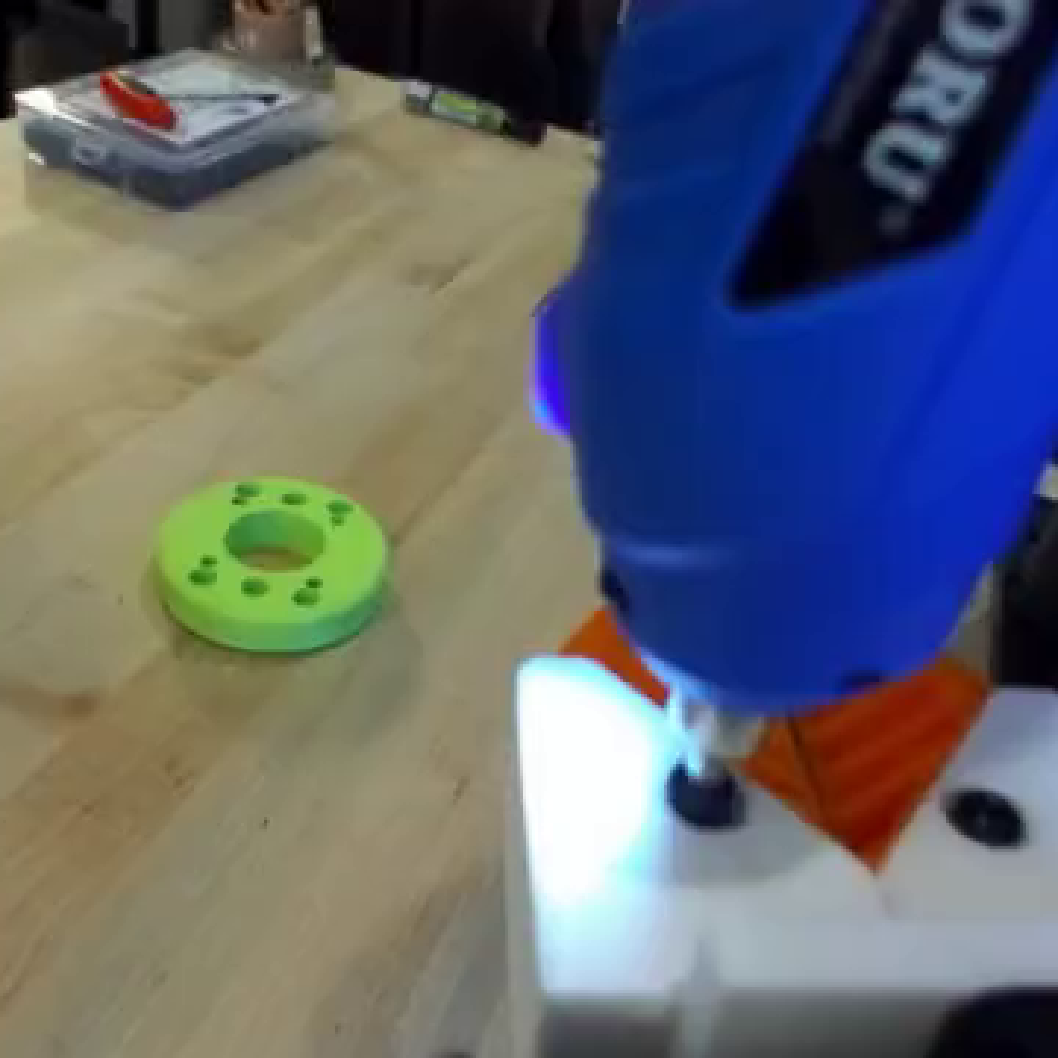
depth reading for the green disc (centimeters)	43
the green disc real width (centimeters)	8
